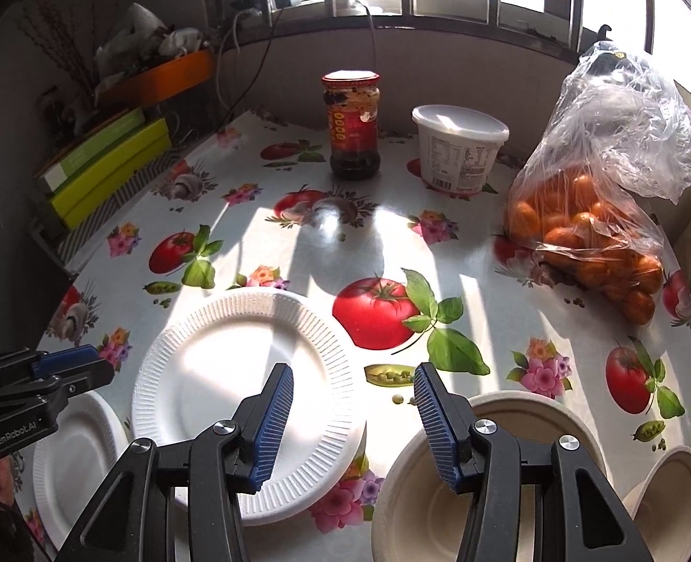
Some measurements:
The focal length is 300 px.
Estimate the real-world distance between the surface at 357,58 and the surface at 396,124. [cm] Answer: About 14.4 centimeters.
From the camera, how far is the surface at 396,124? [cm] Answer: About 46.9 centimeters.
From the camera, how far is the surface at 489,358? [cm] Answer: About 19.4 centimeters.
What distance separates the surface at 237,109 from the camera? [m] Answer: About 0.550 meters.
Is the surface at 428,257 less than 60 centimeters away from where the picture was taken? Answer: Yes.
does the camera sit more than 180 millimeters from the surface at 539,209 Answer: Yes.
